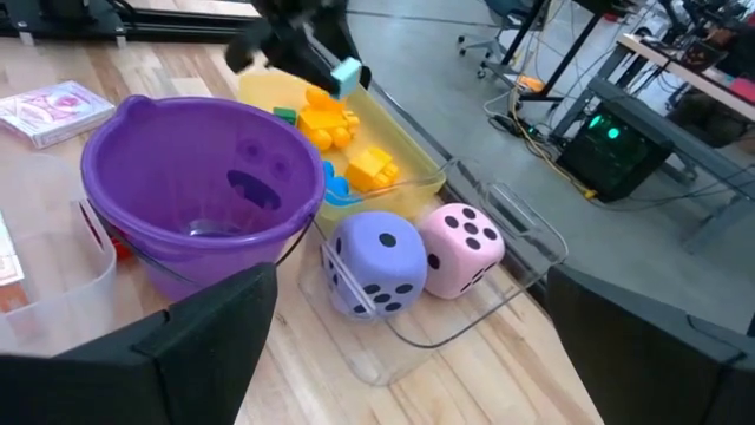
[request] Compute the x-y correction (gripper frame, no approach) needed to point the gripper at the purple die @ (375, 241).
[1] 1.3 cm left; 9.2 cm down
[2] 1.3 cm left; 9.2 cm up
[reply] [1] 1.3 cm left; 9.2 cm down
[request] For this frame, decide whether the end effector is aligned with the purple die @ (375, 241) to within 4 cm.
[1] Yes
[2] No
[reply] [2] No
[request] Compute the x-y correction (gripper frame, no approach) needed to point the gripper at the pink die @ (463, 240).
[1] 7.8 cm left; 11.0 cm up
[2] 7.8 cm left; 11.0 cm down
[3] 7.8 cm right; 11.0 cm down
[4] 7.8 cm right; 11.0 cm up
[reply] [3] 7.8 cm right; 11.0 cm down
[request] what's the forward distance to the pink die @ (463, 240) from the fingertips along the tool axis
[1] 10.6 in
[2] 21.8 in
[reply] [1] 10.6 in
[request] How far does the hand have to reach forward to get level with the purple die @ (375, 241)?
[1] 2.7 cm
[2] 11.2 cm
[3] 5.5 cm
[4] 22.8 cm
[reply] [4] 22.8 cm
